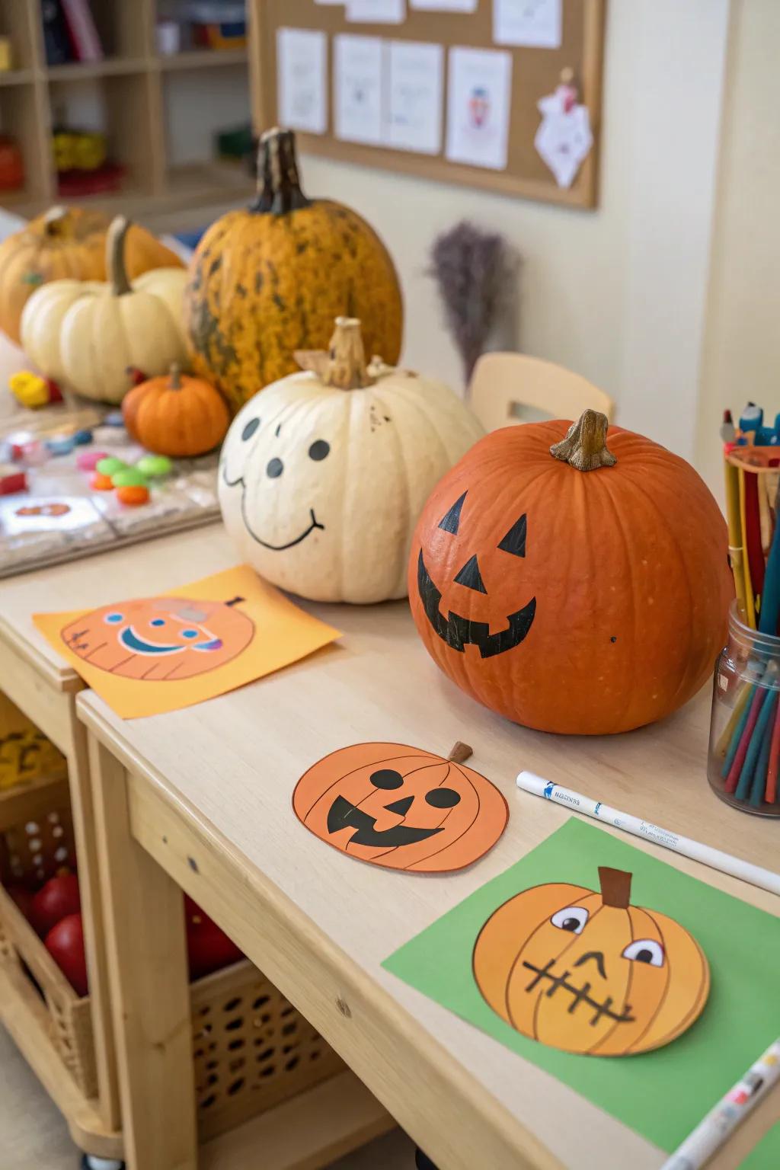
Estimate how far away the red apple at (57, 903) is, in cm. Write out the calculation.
Opposite edges: (28, 920), (78, 884)
Real size ≈ 8.0 cm
Size in pixels = √((78 - 28)² + (920 - 884)²) = 62 px
Focal length ≈ 1140 px
Depth = focal length · real size / size in pixels = 1140 · 8.0 / 62 = 147.1 cm
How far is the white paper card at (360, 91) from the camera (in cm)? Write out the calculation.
Opposite edges: (357, 36), (357, 143)
Real size ≈ 32.3 cm
Size in pixels = 143 - 36 = 107 px
Depth = focal length · real size / size in pixels = 1140 · 32.3 / 107 = 344.1 cm
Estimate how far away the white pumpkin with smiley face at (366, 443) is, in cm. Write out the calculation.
Opposite edges: (357, 320), (245, 560)
Real size ≈ 24.3 cm
Size in pixels = √((357 - 245)² + (560 - 320)²) = 265 px
Depth = focal length · real size / size in pixels = 1140 · 24.3 / 265 = 104.5 cm
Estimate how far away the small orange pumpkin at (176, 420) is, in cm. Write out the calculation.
Opposite edges: (122, 416), (230, 417)
Real size ≈ 13.2 cm
Size in pixels = √((230 - 122)² + (417 - 416)²) = 108 px
Depth = focal length · real size / size in pixels = 1140 · 13.2 / 108 = 139.3 cm
